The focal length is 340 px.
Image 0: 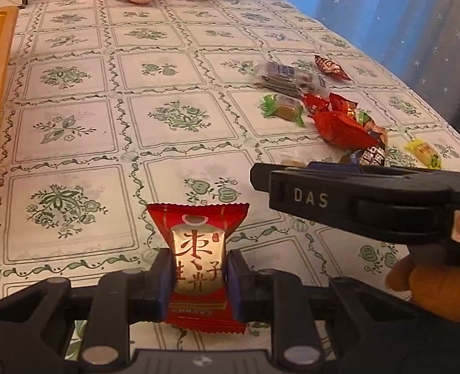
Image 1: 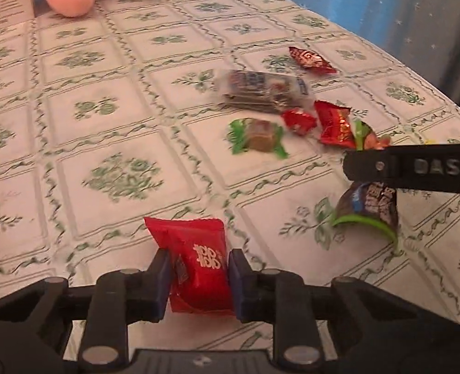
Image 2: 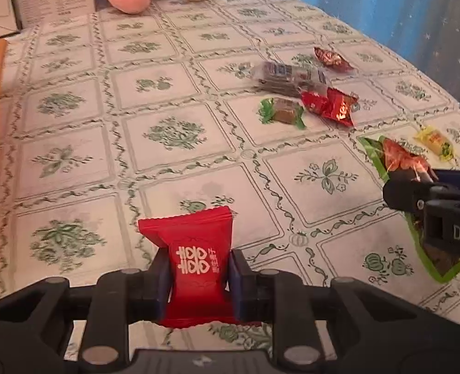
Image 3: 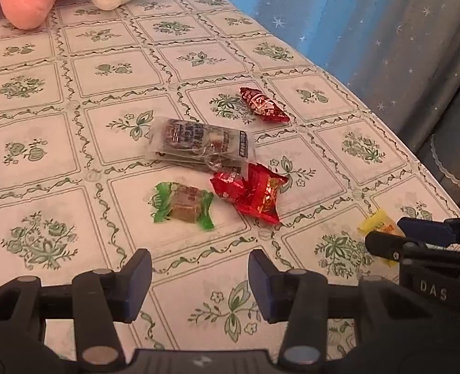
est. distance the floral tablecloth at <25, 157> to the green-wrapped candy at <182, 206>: 134 mm
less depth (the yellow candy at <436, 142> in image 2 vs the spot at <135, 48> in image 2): The yellow candy at <436, 142> in image 2
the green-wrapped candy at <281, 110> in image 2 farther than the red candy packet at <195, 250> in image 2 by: 162 mm
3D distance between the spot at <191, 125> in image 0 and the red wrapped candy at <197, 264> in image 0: 172 mm
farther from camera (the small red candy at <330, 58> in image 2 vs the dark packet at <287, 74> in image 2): The small red candy
